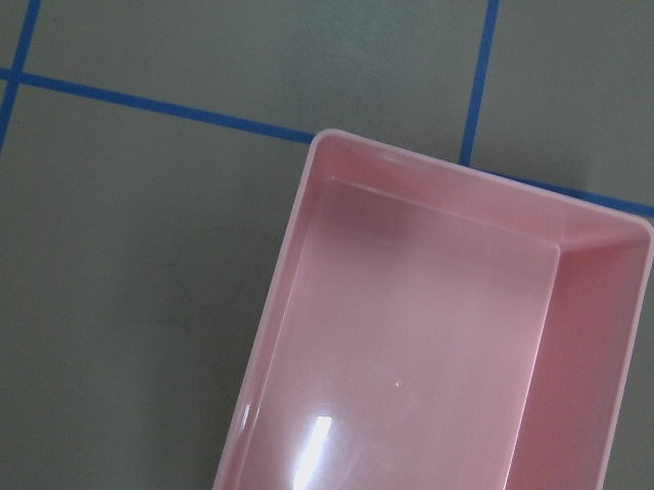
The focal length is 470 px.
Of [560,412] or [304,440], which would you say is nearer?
[560,412]

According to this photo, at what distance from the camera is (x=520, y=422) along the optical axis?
0.410 m

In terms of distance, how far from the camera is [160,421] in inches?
15.71

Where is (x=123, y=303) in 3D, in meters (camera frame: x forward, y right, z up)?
(0.405, -0.176, -0.052)

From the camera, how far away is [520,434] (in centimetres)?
40.7

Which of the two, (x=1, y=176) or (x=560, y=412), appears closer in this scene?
(x=560, y=412)

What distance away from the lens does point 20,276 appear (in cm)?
40.3

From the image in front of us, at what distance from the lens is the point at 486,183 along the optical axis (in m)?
0.326

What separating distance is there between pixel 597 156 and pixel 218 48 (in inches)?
14.07

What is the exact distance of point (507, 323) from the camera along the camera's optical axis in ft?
1.363

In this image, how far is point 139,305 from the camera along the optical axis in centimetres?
40.5

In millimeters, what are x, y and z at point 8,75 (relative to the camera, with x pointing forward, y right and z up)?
(413, -281, 148)

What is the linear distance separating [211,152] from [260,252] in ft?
0.323

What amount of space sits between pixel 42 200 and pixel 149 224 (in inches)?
3.71

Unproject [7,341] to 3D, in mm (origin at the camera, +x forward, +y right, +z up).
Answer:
(399, -272, -83)

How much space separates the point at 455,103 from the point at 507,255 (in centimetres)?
14.5

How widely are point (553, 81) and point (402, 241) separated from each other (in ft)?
0.675

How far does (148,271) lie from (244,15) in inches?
9.57

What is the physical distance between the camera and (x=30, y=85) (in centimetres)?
41.3

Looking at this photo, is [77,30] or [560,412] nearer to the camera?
[560,412]

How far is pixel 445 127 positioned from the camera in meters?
0.427
